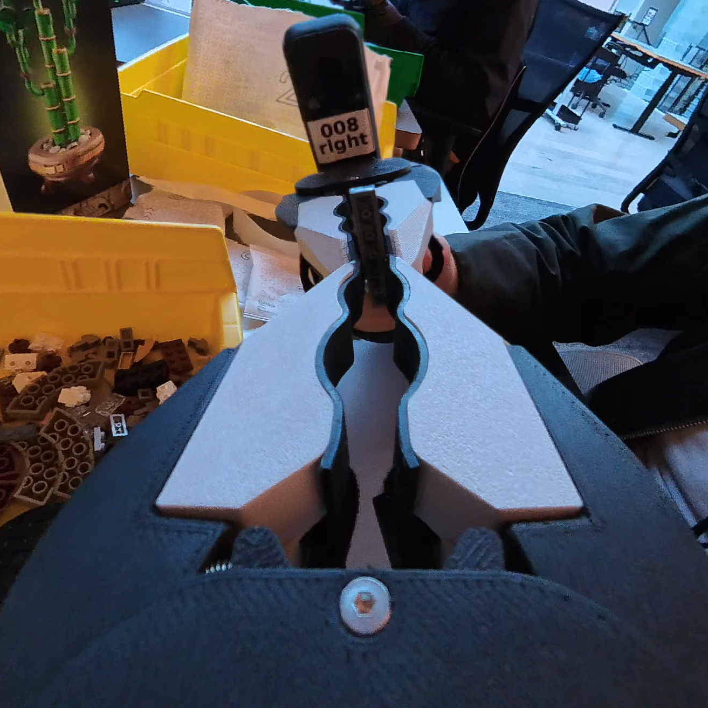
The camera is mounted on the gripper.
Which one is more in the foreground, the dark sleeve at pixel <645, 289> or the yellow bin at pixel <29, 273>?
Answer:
yellow bin
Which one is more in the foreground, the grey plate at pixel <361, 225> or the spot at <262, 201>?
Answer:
grey plate at pixel <361, 225>
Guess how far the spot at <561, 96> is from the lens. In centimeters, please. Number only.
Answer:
396.6
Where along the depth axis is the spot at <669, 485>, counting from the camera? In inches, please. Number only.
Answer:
15.5
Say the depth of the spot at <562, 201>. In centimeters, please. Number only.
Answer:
256.4
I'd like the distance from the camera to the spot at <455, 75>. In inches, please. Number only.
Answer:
35.6
